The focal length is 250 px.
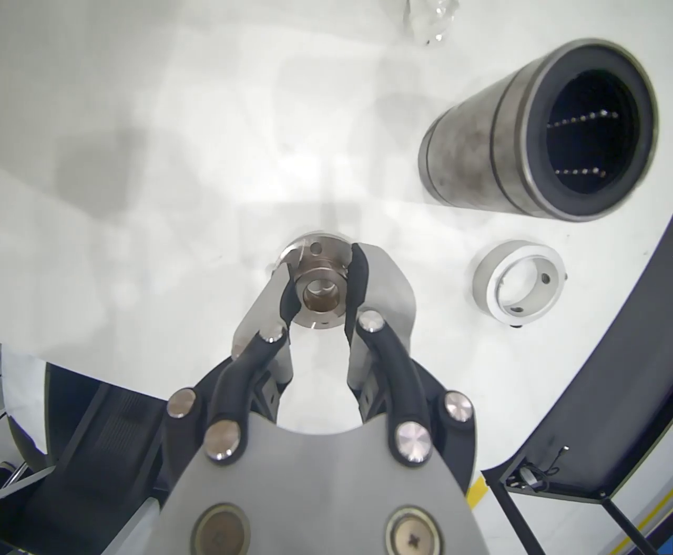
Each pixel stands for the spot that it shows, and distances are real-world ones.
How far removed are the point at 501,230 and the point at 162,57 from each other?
0.653 feet

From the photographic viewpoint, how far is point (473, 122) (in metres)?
0.08

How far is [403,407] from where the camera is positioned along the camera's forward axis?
63 mm

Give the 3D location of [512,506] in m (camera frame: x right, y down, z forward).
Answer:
(0.352, 0.447, 0.409)

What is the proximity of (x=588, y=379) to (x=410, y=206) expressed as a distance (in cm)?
55.1

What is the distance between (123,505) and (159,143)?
615mm

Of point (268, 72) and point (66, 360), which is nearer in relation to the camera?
point (268, 72)

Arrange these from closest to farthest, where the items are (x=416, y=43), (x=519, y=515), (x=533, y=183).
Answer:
1. (x=533, y=183)
2. (x=416, y=43)
3. (x=519, y=515)

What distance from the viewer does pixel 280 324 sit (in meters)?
0.09

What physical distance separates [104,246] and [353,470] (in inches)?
6.49

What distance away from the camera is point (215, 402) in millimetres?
66

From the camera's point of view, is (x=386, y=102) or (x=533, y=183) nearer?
(x=533, y=183)

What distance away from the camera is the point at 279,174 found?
5.07 inches

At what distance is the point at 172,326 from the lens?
151 mm

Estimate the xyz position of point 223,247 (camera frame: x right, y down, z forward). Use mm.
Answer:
(-57, -11, 139)

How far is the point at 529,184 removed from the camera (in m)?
0.07

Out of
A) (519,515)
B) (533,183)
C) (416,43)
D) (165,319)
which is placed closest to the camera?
(533,183)

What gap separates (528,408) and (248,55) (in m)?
0.29

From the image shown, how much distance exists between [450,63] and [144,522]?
72.4cm

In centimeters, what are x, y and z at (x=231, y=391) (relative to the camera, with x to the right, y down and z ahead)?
(-2.6, 3.4, 6.8)

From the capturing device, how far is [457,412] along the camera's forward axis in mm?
65

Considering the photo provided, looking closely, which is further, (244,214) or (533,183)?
(244,214)

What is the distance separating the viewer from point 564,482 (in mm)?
467
